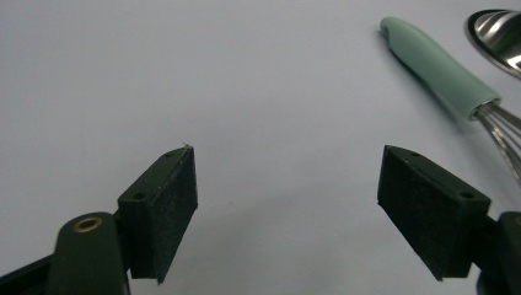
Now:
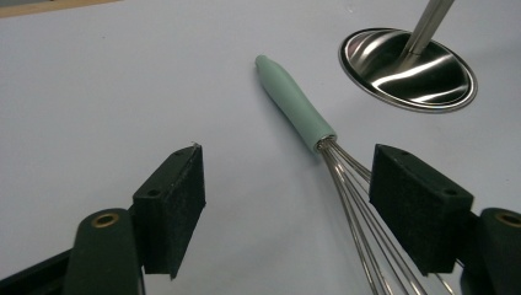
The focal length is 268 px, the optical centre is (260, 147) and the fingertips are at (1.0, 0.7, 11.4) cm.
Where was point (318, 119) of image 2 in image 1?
[475, 82]
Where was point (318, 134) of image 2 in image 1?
[476, 99]
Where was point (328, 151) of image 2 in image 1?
[486, 118]
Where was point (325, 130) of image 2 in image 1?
[486, 94]
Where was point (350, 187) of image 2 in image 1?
[510, 152]
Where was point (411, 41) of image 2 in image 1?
out of view
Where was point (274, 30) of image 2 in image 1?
out of view
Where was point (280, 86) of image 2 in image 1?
[419, 48]
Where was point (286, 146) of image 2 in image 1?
[429, 112]
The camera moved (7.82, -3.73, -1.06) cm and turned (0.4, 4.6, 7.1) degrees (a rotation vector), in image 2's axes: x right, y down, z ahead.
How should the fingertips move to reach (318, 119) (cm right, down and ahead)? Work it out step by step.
Same point in image 1: (475, 82)
Lens distortion: small
Without the rotation = (475, 82) rotated by (-0.4, -4.6, -7.1) degrees = (433, 64)
Parallax in x = 433 − 318 = 115 px
Pixels from centre = 433 − 260 = 173 px
Depth = (focal length × move right − pixels from centre × move ahead) ÷ parallax = (268 × 7.82 − 173 × (-1.06)) ÷ 115 = (2095.76 − (-183.38)) ÷ 115 = 2279.14 ÷ 115 = 19.8 cm
Right of the camera = (x − centre x) × depth ÷ focal length = (318 − 260) × 19.8 ÷ 268 = 4.3 cm
Down from the camera = (y − centre y) × depth ÷ focal length = (119 − 147) × 19.8 ÷ 268 = -2.1 cm
Offset = (right, down, depth) − fingertips = (4.3, -2.1, 19.8) − (1.0, 0.7, 11.4) = (3.3, -2.8, 8.4) cm
Would closing now pinch that exact spot? no
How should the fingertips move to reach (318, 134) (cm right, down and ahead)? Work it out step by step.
Same point in image 1: (476, 99)
Lens distortion: small
Without the rotation = (476, 99) rotated by (-0.4, -4.6, -7.1) degrees = (436, 80)
Parallax in x = 436 − 318 = 118 px
Pixels from centre = 436 − 260 = 176 px
Depth = (focal length × move right − pixels from centre × move ahead) ÷ parallax = (268 × 7.82 − 176 × (-1.06)) ÷ 118 = (2095.76 − (-186.56)) ÷ 118 = 2282.32 ÷ 118 = 19.3 cm
Right of the camera = (x − centre x) × depth ÷ focal length = (318 − 260) × 19.3 ÷ 268 = 4.2 cm
Down from the camera = (y − centre y) × depth ÷ focal length = (134 − 147) × 19.3 ÷ 268 = -0.9 cm
Offset = (right, down, depth) − fingertips = (4.2, -0.9, 19.3) − (1.0, 0.7, 11.4) = (3.2, -1.6, 7.9) cm
Would closing now pinch that exact spot? no
